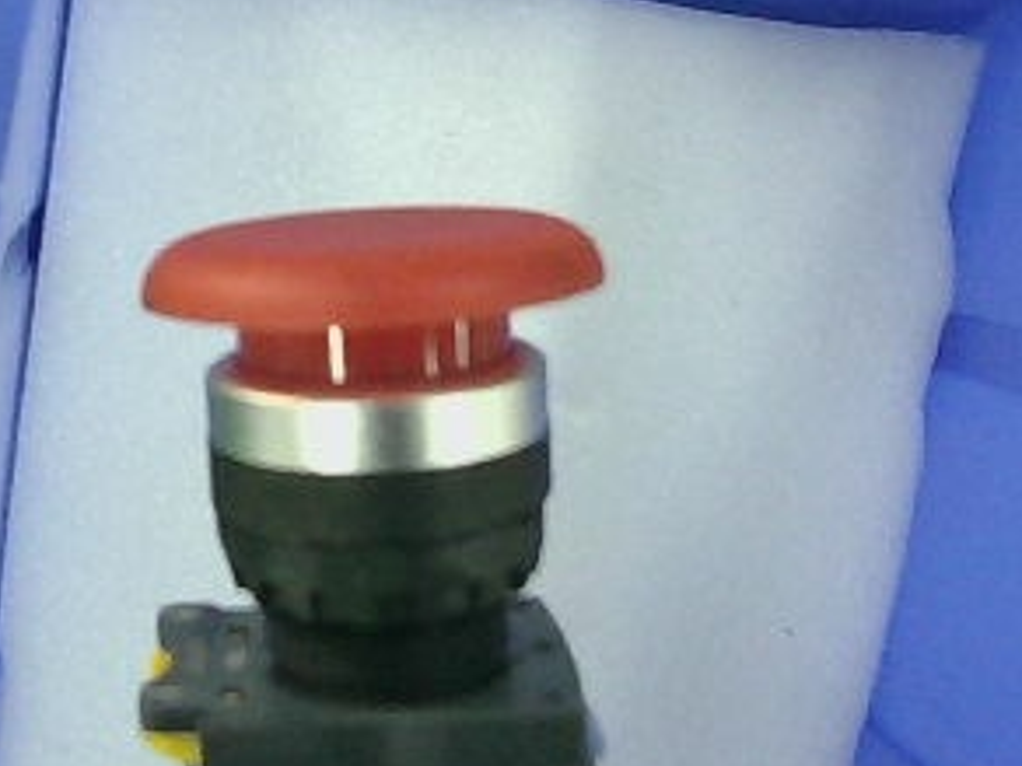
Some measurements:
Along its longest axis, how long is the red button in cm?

3.4

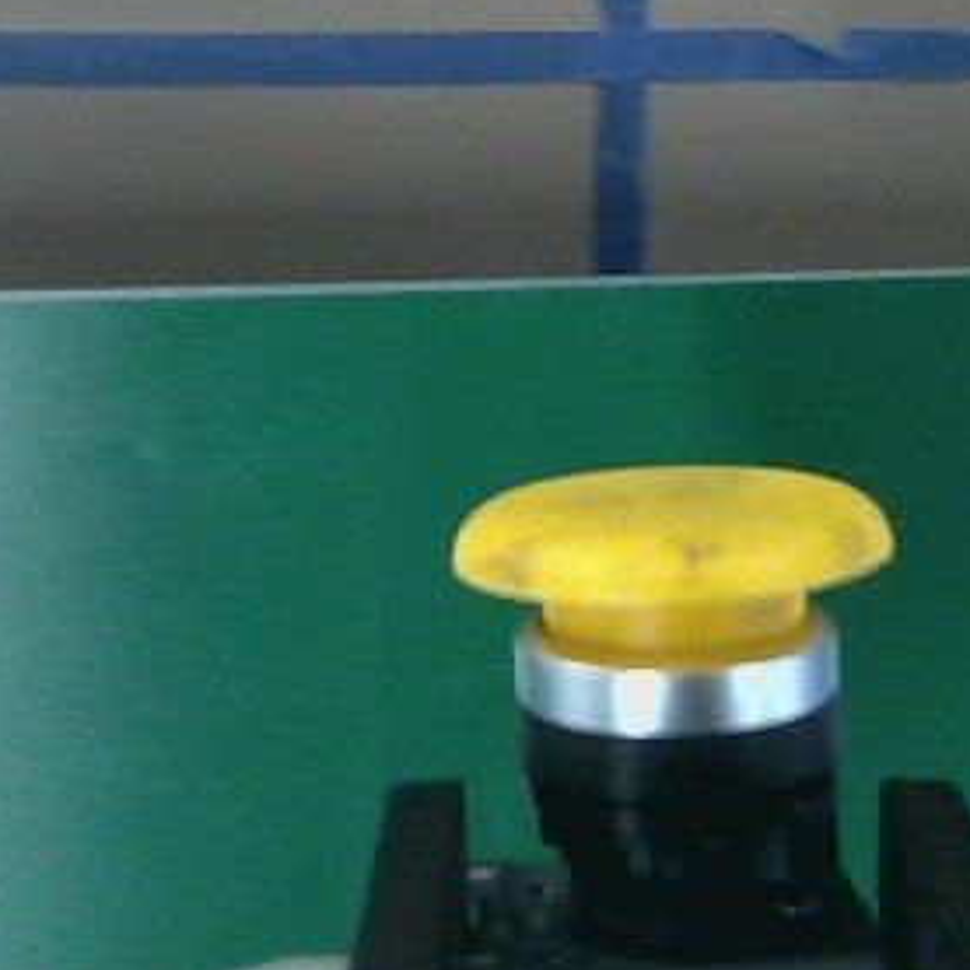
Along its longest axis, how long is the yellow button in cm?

4.1

